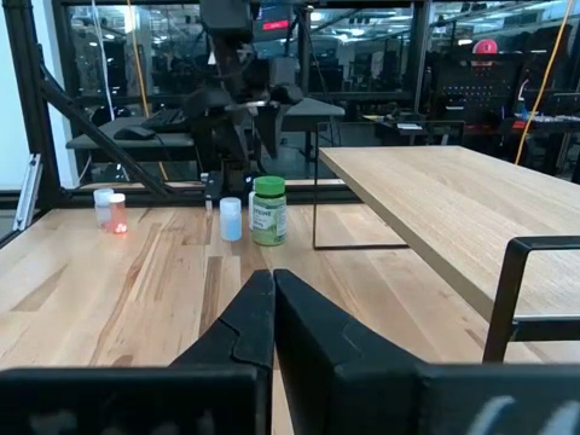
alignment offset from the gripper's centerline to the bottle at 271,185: Right 0.03 m and down 0.09 m.
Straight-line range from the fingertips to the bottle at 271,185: 0.45 m.
